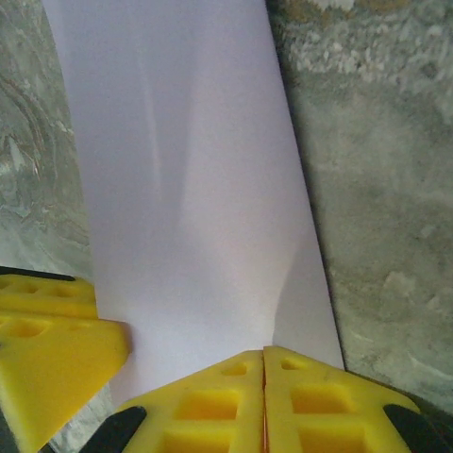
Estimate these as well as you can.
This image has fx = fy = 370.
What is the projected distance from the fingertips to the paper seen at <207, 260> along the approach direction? 16 millimetres
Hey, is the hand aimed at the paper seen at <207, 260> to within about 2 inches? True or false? true
